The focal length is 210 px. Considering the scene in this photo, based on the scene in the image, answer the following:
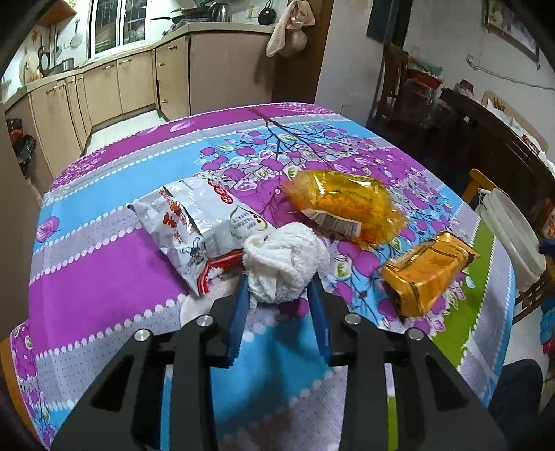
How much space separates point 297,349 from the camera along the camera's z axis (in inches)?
4.40

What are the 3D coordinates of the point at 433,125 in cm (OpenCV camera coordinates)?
(121.9, -82.5, 120.5)

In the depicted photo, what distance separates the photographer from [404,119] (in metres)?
1.227

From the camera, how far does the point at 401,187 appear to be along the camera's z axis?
0.246 m

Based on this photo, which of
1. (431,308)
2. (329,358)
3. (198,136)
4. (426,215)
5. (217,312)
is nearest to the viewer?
(329,358)

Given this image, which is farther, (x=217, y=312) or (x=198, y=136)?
(x=198, y=136)

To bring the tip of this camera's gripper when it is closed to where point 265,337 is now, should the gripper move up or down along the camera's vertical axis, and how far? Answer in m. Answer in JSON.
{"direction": "down", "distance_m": 0.030}

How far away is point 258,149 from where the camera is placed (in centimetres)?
25.3

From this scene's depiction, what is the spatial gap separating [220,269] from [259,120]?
0.282 meters

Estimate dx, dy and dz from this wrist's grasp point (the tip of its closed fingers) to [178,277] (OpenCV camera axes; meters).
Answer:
(-0.069, -0.002, 0.001)

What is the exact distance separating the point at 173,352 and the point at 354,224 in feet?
0.484

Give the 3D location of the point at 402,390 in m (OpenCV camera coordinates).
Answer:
(0.042, 0.056, 0.048)

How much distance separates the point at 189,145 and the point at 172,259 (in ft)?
0.636

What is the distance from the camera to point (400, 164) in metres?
0.294

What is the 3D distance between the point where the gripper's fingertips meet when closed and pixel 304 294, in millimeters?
20

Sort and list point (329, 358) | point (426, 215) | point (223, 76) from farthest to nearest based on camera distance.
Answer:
point (223, 76)
point (426, 215)
point (329, 358)

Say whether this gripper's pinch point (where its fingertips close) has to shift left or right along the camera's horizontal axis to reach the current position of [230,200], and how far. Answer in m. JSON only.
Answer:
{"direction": "left", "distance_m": 0.031}

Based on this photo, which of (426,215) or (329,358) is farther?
(426,215)

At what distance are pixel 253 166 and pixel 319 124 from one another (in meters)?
0.198

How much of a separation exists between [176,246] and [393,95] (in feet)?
5.947

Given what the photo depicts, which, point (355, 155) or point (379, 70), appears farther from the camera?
point (379, 70)

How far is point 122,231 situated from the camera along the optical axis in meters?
0.147

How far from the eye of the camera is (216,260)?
0.407 ft

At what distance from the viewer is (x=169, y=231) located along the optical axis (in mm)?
116

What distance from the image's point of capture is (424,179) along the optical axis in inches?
10.96

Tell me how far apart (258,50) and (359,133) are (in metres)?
0.924

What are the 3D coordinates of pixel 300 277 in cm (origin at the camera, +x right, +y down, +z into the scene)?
(1.1, 2.5, 10.5)
